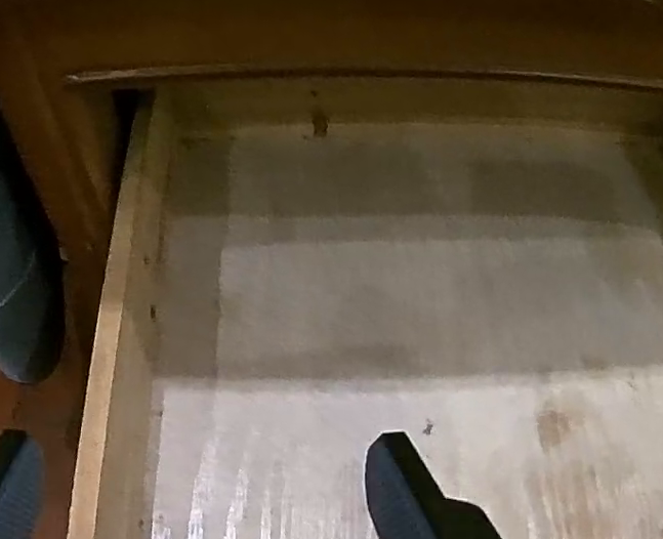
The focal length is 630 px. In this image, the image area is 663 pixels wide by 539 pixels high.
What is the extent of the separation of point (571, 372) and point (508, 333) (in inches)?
1.59

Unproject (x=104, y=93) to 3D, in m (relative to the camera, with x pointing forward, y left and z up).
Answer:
(0.273, 0.104, 0.083)

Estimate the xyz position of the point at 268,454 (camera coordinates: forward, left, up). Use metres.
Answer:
(0.282, 0.027, -0.085)

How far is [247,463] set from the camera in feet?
0.91

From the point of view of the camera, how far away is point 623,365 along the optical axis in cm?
31.8

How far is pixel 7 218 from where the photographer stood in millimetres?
275

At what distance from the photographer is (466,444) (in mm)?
291

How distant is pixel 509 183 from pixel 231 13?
23.7 cm

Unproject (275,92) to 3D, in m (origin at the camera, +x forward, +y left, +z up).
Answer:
(0.368, 0.032, 0.106)

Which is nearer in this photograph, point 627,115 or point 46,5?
point 46,5

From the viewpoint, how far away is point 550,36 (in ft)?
0.69

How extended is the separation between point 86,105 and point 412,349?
0.20m

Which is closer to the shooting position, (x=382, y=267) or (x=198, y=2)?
(x=198, y=2)

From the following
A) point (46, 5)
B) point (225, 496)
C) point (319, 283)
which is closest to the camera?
point (46, 5)

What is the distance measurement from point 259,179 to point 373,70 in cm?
15.9

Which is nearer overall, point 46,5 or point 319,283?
point 46,5

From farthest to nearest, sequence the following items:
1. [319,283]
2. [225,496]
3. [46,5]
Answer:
1. [319,283]
2. [225,496]
3. [46,5]

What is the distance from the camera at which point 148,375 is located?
285mm

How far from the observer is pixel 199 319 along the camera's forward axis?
0.32 meters

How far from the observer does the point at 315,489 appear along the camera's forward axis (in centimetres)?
27.4

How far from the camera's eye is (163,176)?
12.89 inches

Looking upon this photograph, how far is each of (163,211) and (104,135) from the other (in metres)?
0.06

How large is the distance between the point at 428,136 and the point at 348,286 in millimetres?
127
